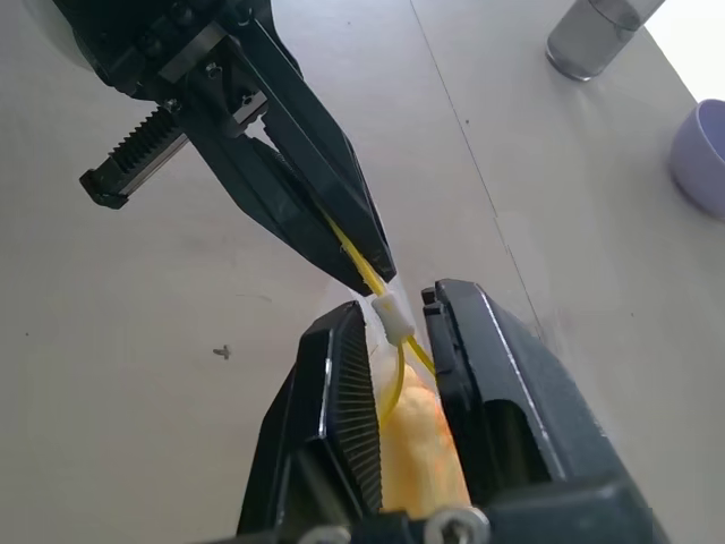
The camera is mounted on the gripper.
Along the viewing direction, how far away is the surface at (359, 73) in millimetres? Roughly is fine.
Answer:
372 mm
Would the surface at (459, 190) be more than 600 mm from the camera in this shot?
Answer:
no
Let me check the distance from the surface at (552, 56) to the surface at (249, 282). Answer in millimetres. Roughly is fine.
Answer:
431 mm
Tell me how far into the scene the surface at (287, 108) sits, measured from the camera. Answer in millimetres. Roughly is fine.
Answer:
119 mm
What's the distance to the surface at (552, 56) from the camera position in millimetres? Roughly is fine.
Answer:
487 mm
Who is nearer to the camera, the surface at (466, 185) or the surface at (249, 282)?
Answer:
the surface at (249, 282)
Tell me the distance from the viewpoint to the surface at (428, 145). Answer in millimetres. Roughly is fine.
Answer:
364 mm
